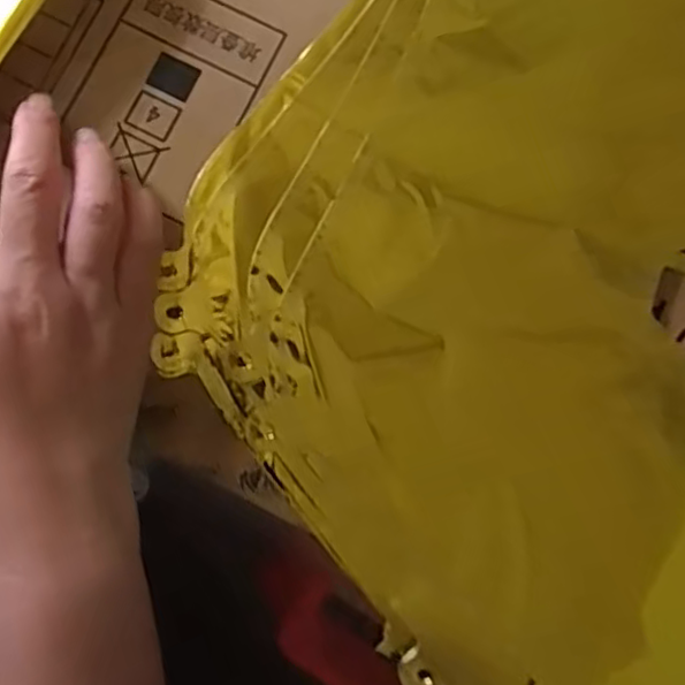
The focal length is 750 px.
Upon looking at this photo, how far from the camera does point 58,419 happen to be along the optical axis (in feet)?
0.76

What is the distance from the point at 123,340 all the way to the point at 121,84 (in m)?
0.11

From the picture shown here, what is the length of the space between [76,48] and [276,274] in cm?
12.3

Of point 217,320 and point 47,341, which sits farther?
point 217,320

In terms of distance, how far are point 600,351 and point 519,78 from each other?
109 mm

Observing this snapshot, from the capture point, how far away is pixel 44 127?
0.24 metres

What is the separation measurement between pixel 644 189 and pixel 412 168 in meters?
0.09

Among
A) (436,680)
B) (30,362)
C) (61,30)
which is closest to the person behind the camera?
(30,362)

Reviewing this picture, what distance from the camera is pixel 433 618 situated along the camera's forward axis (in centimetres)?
30.2

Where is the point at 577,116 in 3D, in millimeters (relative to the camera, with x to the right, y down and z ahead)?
(91, -92, 314)

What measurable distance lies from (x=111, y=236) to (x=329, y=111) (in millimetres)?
106

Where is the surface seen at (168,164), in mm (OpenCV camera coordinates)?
(-69, -71, 283)

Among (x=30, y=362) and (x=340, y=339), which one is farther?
(x=340, y=339)

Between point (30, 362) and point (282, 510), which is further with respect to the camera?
point (282, 510)

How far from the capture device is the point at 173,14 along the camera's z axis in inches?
11.12

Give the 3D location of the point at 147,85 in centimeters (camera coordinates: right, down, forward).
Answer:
(-7.7, -10.3, 28.1)

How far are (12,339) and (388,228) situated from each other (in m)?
0.15

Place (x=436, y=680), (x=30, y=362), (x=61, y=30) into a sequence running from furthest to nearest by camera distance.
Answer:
(x=436, y=680), (x=61, y=30), (x=30, y=362)

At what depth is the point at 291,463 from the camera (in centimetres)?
29.3

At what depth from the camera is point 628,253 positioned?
0.32m

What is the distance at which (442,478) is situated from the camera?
303 mm

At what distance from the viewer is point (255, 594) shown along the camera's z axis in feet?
2.79

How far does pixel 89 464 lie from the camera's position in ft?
0.78
